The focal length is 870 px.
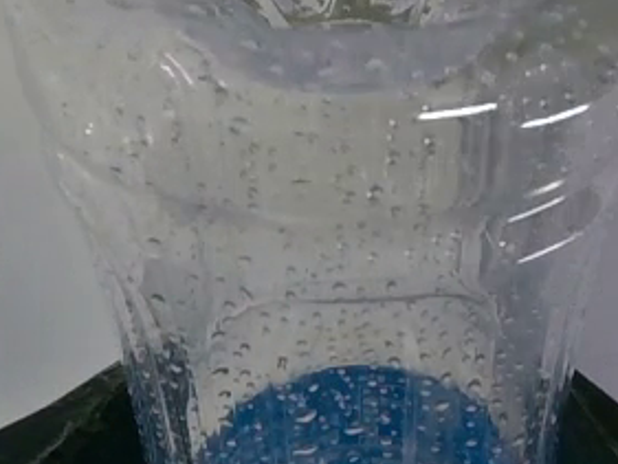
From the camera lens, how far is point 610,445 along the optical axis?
3.76 inches

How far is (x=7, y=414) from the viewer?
400 mm

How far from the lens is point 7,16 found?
1.271 feet

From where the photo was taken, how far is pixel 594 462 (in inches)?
3.69

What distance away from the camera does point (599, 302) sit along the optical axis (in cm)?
68.1

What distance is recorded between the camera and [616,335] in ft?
2.22
